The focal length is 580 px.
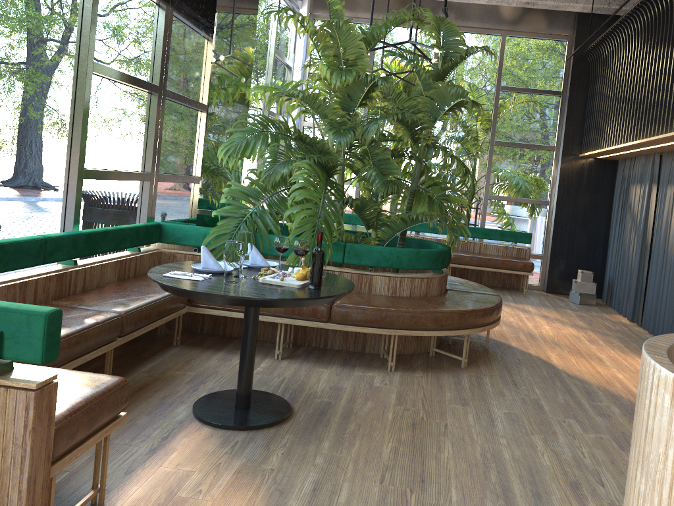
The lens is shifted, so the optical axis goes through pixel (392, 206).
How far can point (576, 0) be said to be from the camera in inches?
306

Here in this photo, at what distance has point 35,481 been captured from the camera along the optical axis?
177cm

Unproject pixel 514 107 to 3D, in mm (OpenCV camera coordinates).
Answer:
(1816, -1481, 8738)

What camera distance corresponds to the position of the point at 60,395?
6.75 feet

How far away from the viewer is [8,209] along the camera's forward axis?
10.6ft

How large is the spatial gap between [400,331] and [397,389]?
42cm

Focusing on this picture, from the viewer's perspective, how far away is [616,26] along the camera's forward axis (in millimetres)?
6904

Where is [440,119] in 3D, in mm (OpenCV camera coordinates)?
(721, -1306, 8820)

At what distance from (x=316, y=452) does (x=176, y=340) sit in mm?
1887

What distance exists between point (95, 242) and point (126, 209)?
30.8 inches

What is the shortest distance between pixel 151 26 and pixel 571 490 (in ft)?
14.0

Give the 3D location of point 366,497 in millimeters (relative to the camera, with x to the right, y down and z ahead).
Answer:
(-110, 1236, 2480)

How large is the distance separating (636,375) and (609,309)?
312cm

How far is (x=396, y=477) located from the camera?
8.77 ft

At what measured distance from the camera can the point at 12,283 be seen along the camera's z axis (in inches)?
120

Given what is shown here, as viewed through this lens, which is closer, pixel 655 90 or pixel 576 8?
pixel 655 90

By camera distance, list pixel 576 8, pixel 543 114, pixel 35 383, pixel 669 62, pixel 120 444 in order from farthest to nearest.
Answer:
1. pixel 543 114
2. pixel 576 8
3. pixel 669 62
4. pixel 120 444
5. pixel 35 383

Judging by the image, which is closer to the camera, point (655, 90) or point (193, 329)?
point (193, 329)

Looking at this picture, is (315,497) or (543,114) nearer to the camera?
(315,497)

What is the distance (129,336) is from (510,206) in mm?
6378

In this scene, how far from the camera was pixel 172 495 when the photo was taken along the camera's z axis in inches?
92.5

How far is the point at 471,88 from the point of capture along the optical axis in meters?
8.77

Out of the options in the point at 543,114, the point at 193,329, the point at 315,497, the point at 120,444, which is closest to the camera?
the point at 315,497
